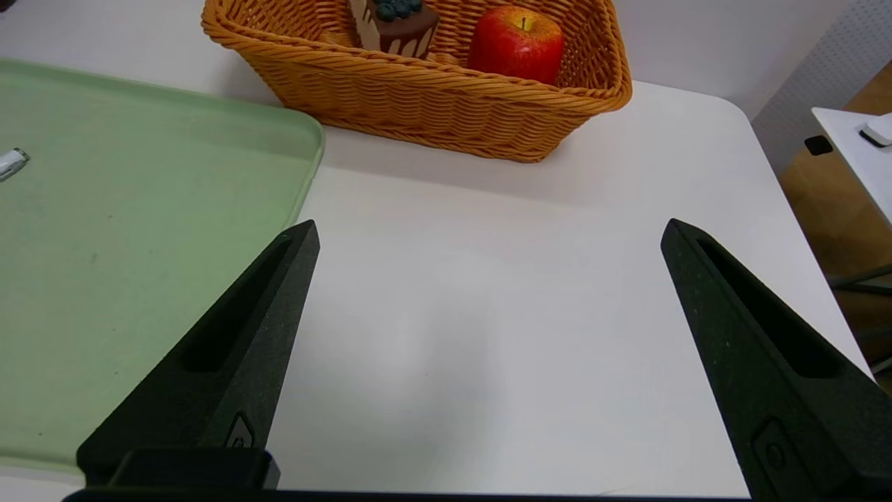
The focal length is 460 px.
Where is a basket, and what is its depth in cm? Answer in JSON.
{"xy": [432, 103], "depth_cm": 32.3}
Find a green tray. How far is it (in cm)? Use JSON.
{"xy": [159, 189], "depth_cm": 30.7}
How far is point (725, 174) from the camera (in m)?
0.420
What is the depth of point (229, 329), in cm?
8.7
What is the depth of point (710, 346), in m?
0.102
